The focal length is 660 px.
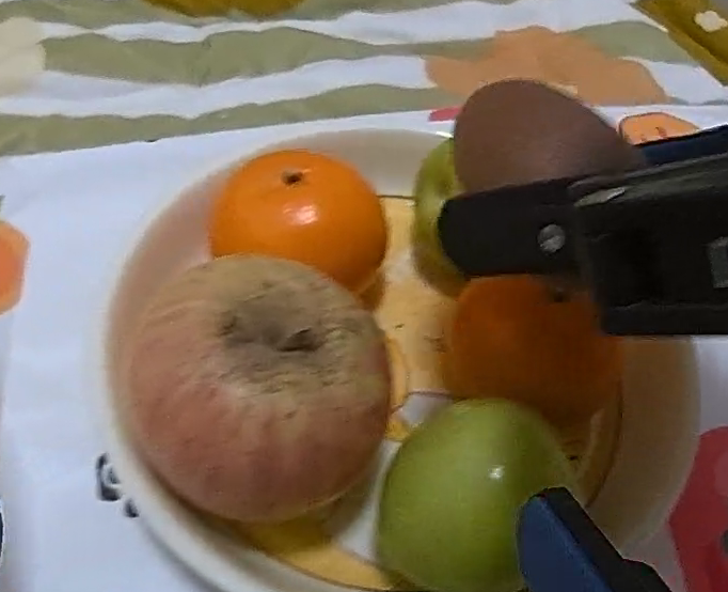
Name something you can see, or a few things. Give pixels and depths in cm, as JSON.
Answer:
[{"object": "cream plate", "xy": [158, 508], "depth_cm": 15.6}, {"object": "green-striped flowered quilt", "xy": [51, 27], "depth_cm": 68.1}, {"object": "red-yellow apple", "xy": [254, 386], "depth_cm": 14.4}, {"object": "brown kiwi", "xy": [528, 145], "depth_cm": 14.9}]

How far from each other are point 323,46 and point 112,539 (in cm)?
62.8

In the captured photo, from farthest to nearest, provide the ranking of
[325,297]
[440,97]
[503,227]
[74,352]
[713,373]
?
[440,97], [713,373], [74,352], [325,297], [503,227]

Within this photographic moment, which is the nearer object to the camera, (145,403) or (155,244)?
(145,403)

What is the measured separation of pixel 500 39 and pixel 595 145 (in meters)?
0.652

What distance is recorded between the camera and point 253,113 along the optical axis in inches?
24.90

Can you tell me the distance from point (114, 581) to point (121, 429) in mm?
49

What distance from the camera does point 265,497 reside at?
14.7 centimetres

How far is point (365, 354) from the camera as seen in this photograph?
6.42 inches

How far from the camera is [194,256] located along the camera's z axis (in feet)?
0.773

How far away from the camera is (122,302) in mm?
205

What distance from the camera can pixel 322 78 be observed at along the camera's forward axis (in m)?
0.658

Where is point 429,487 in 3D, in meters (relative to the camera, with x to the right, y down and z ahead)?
(0.016, 0.045, 0.152)

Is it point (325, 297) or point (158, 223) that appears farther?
point (158, 223)

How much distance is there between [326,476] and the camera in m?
0.150

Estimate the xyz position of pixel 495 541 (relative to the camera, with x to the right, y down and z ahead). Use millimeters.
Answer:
(33, 58, 147)

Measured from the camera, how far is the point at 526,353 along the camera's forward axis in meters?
0.184

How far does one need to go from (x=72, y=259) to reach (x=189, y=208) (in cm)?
6.1
